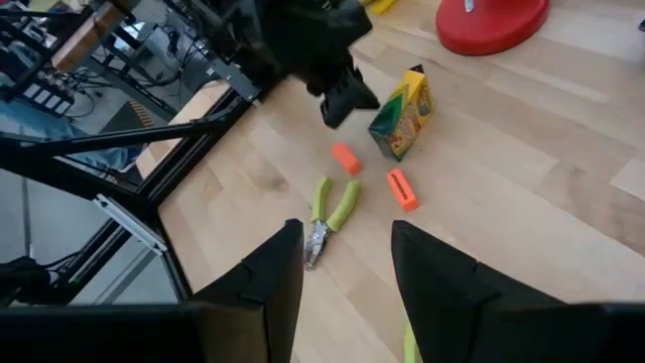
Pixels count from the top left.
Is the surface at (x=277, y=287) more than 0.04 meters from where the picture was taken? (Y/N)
Y
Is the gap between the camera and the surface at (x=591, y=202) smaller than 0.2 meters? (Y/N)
N
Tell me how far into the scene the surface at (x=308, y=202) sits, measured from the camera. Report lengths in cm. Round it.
49 centimeters
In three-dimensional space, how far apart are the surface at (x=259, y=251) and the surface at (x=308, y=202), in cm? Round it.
41 centimeters
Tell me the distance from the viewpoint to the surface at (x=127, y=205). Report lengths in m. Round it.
0.61 meters
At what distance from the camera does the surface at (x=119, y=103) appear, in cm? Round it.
281 centimeters
